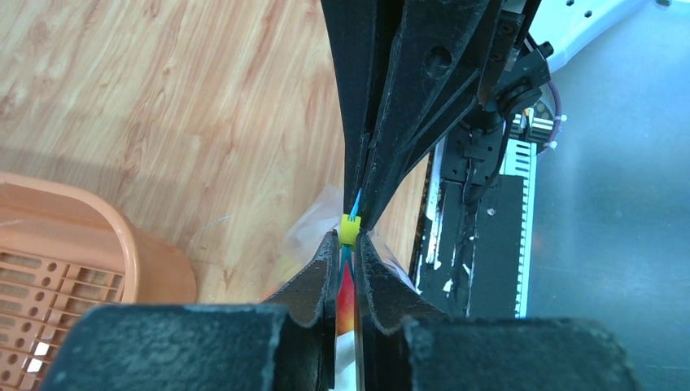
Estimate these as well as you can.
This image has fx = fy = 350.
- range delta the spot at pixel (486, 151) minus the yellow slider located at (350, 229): 299mm
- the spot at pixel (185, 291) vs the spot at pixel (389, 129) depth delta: 225mm
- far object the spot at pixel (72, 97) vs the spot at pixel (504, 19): the spot at pixel (72, 97)
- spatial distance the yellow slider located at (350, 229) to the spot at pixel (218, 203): 328mm
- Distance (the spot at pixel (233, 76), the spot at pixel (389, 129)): 419mm
